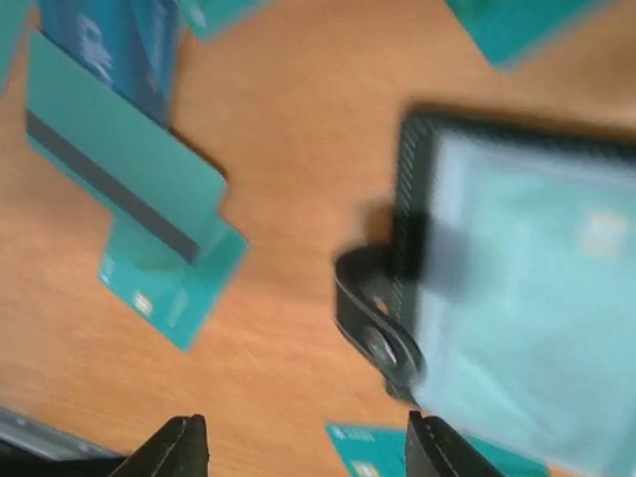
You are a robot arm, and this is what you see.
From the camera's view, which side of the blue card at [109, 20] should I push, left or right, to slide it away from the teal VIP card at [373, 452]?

Right.

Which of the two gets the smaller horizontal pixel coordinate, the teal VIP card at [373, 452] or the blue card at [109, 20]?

The blue card.

